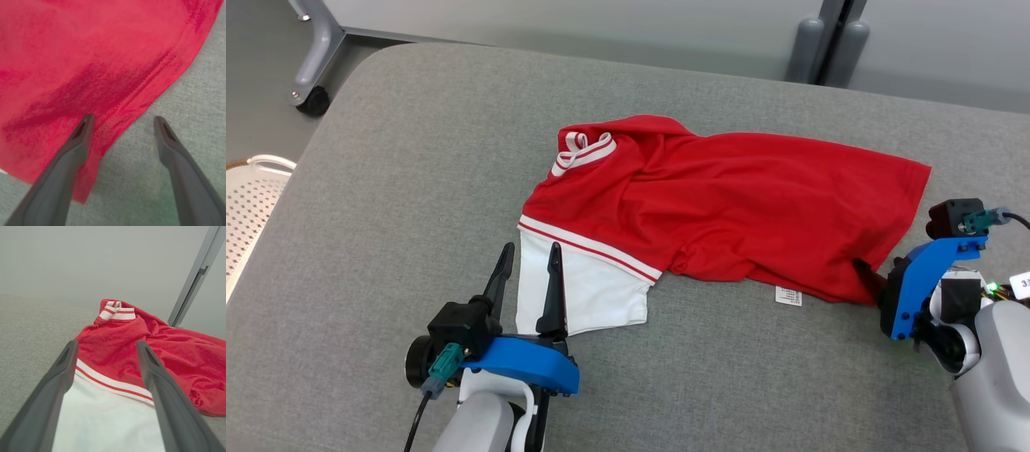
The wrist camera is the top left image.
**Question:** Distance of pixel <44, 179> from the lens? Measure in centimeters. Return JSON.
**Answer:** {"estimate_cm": 6.5}

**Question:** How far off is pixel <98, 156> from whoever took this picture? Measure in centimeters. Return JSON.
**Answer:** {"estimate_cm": 10.0}

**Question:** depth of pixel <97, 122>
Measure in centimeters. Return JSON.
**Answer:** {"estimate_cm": 10.7}

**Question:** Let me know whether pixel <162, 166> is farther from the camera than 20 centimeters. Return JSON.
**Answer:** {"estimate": false}

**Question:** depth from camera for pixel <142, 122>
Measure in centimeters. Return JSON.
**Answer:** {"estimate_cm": 10.0}

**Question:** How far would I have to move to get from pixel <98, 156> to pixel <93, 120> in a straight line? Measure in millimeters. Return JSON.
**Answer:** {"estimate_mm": 23}

